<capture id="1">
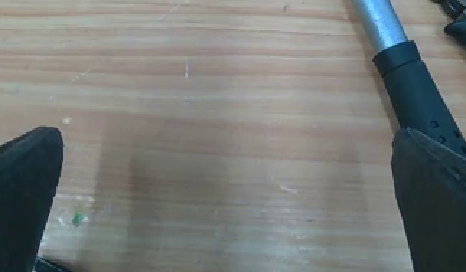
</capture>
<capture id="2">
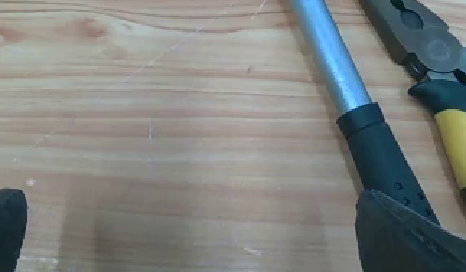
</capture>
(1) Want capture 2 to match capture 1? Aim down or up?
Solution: down
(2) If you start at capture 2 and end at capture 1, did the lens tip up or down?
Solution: down
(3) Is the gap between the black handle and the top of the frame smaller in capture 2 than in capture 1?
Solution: no
